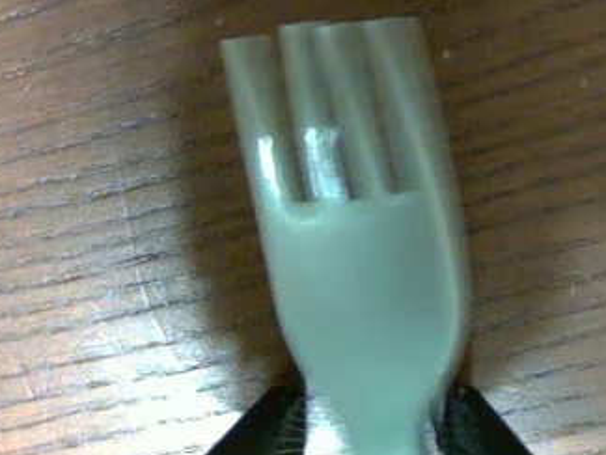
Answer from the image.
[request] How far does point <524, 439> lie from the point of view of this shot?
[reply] 9.6 centimeters
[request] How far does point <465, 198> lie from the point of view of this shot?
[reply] 8.2 centimeters
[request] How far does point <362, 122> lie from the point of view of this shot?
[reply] 7.6 centimeters
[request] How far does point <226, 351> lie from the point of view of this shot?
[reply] 9.6 centimeters
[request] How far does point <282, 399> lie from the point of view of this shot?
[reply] 9.4 centimeters
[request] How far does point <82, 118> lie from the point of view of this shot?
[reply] 8.5 centimeters
